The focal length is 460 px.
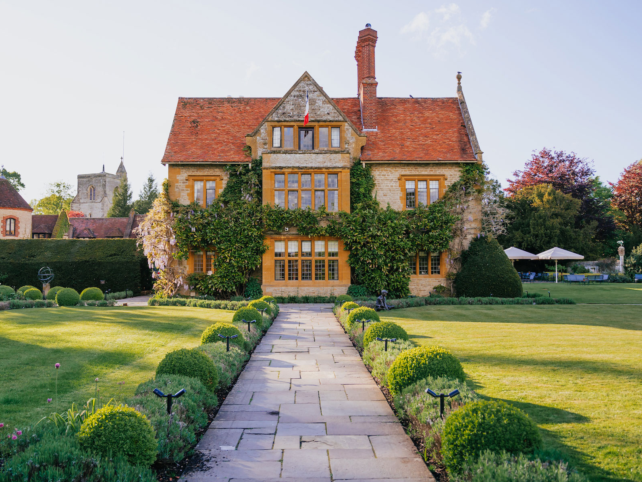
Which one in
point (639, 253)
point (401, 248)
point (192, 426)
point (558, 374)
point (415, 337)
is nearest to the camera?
point (192, 426)

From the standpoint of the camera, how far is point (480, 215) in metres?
22.6

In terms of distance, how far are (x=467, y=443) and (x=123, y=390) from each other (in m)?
4.92

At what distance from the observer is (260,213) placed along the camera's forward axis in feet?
68.9

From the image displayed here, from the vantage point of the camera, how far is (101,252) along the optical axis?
80.5 ft

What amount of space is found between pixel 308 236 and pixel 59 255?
13640mm

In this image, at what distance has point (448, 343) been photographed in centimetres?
1050

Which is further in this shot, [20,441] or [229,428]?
[229,428]

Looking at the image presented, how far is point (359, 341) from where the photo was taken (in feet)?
32.5

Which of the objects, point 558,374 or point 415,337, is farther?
point 415,337

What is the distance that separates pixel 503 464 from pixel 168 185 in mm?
20919

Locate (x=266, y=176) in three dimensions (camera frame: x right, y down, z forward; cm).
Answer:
(-252, -298, 2147)

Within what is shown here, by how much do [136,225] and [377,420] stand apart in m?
49.9

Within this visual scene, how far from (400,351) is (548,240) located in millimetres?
38880

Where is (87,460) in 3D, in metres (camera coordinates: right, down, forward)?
(-1.91, 1.79, 3.79)

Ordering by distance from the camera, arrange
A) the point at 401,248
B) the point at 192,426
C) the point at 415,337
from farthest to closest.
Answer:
1. the point at 401,248
2. the point at 415,337
3. the point at 192,426

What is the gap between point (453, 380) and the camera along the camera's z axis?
19.5 ft

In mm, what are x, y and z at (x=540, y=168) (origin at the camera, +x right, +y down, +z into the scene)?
(23168, -7674, 49202)

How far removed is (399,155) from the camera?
2226cm

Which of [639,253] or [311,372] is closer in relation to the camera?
[311,372]

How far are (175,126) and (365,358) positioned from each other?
61.8ft

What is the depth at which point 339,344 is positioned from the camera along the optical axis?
10667mm

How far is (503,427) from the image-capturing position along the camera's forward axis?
392 cm
